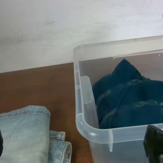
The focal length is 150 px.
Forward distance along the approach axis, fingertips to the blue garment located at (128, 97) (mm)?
161
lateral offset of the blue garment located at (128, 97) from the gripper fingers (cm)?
10.0 right
